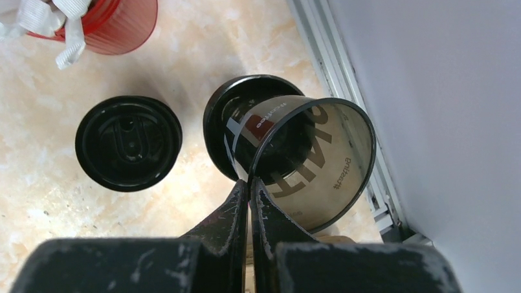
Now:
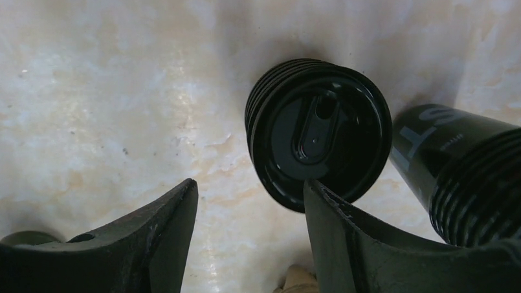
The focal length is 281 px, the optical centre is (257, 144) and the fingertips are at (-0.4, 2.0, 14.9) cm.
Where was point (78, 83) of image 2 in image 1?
out of view
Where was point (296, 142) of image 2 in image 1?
[120, 151]
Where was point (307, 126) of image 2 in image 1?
[122, 139]
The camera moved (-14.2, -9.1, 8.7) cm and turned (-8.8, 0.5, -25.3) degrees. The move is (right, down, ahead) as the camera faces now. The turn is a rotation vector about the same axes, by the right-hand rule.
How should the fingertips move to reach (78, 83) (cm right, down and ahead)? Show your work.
Match in image 1: out of view, so can't triangulate
Estimated depth ≈ 21.7 cm
Right of the camera ≈ -14.0 cm
Down from the camera ≈ -4.8 cm
From the fingertips = (right, down, depth) - fingertips = (-14.0, -4.8, 21.7) - (-0.4, 2.0, 14.9) = (-13.6, -6.8, 6.8) cm
Would closing now pinch that exact spot? no
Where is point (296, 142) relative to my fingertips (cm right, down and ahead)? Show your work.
Match in image 1: (120, 151)
Lens distortion: small
Corrected for the turn = (120, 151) rotated by (8.8, -0.5, 25.3) degrees = (134, 47)
Disparity in x = 134 - 296 = -162 px
Pixels from centre = 134 - 257 = -123 px
Depth = (focal length · move right - pixels from centre · move ahead) / disparity = (281 · (-14.2) - (-123) · 8.7) / (-162) = (-3990.2 - (-1070.1)) / (-162) = -2920.1 / (-162) = 18.0 cm
Right of the camera = (x - centre x) · depth / focal length = (296 - 257) · 18.0 / 281 = 2.5 cm
Down from the camera = (y - centre y) · depth / focal length = (142 - 144) · 18.0 / 281 = -0.1 cm
From the fingertips = (right, down, depth) - fingertips = (2.5, -0.1, 18.0) - (-0.4, 2.0, 14.9) = (2.9, -2.1, 3.1) cm
Would closing now pinch that exact spot? no
